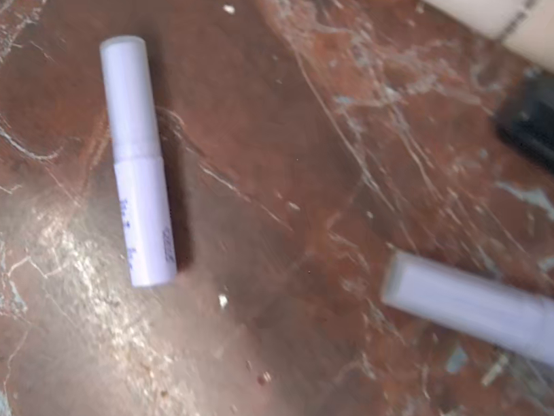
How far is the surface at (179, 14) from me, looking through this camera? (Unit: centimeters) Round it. 17 cm
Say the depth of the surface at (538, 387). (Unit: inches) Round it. 7 in
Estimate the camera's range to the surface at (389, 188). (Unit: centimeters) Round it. 17 cm
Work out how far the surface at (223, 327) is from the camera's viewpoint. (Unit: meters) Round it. 0.17 m
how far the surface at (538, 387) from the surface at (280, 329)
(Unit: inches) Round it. 3 in
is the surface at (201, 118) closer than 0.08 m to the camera no
